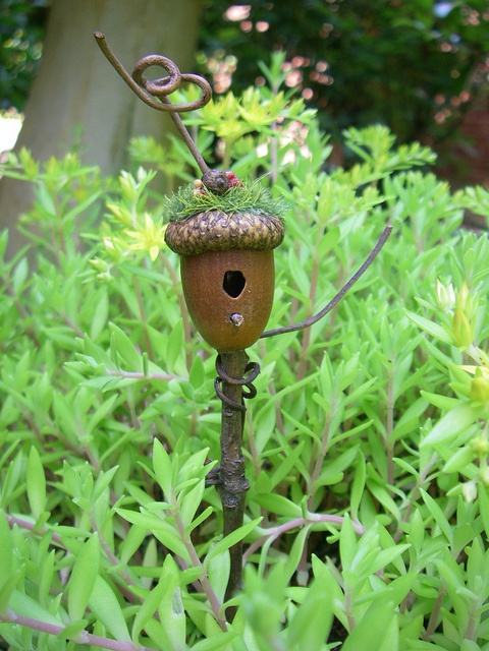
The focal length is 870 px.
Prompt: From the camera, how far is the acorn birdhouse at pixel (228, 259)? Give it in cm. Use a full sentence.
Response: The distance from the camera to the acorn birdhouse at pixel (228, 259) is 18.1 cm.

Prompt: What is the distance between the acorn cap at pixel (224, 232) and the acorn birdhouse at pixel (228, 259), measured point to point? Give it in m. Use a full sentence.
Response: Taking depth into account, the acorn cap at pixel (224, 232) and the acorn birdhouse at pixel (228, 259) are 0.007 m apart.

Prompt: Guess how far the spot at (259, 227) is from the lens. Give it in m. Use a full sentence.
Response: Seen from the camera, the spot at (259, 227) lies at a depth of 0.180 m.

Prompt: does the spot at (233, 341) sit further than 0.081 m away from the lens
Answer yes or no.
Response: yes

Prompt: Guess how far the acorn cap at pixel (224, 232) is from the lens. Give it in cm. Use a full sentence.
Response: Measured from the camera, the acorn cap at pixel (224, 232) is 17.6 cm away.

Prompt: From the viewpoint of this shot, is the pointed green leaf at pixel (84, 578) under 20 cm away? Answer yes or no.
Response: yes

